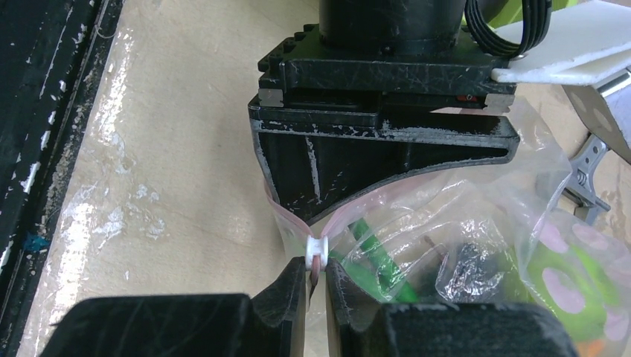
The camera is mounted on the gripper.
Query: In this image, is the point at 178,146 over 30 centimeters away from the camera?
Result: Nope.
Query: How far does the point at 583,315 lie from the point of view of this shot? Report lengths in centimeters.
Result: 22.4 centimeters.
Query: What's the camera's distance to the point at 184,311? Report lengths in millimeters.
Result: 33 millimeters.
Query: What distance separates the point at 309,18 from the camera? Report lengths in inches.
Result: 10.3 inches.
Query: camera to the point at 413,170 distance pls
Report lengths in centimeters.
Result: 13.2 centimeters.
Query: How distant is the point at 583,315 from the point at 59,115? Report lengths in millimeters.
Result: 368 millimeters.
